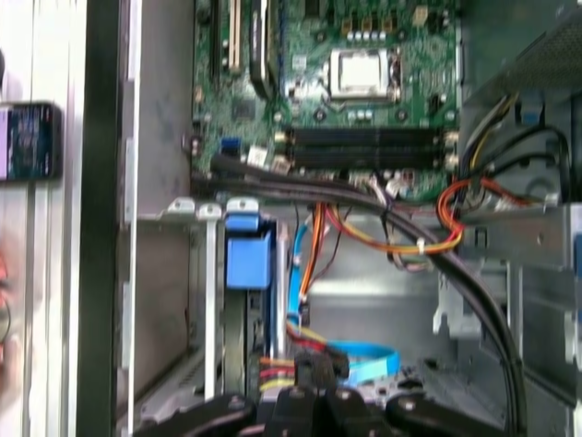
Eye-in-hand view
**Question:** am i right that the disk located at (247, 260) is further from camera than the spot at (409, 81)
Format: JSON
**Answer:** {"result": false}

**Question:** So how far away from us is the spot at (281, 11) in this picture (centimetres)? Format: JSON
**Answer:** {"result_cm": 34.6}

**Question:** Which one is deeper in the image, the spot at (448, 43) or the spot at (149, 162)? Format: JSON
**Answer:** {"result": "spot at (448, 43)"}

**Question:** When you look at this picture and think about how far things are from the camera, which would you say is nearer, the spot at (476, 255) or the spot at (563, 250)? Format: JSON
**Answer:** {"result": "spot at (563, 250)"}

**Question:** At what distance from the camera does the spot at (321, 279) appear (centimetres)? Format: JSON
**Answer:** {"result_cm": 35.2}

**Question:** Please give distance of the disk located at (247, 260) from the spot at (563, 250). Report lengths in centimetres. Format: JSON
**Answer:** {"result_cm": 16.7}

